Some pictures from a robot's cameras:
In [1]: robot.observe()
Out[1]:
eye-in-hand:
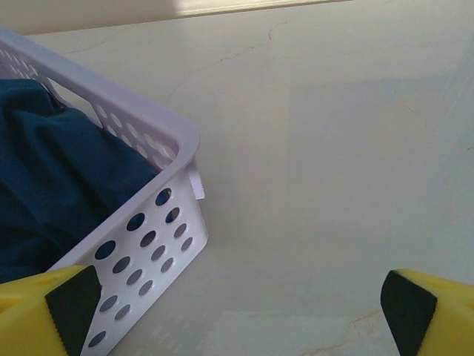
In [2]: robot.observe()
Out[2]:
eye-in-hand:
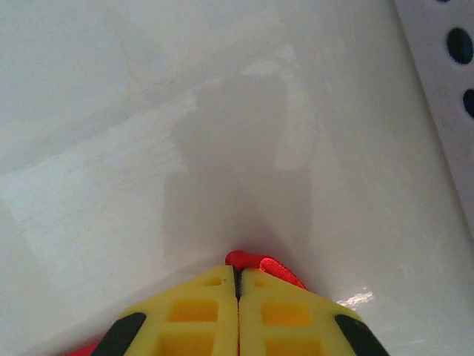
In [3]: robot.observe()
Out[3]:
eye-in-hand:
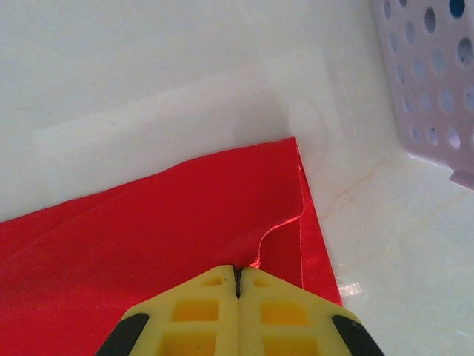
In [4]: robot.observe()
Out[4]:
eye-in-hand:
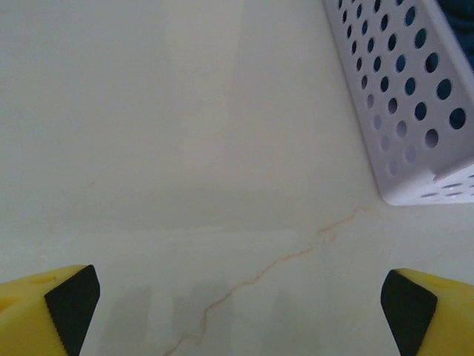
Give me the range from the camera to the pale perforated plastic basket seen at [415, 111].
0.142 m

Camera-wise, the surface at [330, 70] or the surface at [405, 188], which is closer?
The surface at [405, 188]

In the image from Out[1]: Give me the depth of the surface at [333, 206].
0.184 m

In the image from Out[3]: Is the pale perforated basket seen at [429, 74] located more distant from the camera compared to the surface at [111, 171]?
No

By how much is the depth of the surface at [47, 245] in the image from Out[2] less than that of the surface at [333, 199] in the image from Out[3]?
0.068 m

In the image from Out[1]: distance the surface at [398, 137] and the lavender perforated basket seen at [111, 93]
0.195 m

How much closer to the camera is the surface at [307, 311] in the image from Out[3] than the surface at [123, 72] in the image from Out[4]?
0.128 m

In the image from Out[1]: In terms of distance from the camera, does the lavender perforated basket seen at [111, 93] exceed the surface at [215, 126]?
No

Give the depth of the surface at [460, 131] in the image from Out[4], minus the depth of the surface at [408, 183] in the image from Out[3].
-0.051 m

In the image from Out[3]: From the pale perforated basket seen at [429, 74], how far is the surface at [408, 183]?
0.073 m

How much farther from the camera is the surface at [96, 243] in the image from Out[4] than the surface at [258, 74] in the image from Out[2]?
0.056 m

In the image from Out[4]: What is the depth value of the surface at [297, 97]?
0.200 m

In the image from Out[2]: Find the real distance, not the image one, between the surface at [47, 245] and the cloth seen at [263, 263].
0.078 m

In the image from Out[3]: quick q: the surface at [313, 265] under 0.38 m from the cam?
Yes

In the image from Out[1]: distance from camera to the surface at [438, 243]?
0.161 m

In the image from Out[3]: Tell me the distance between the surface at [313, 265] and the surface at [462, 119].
0.111 m

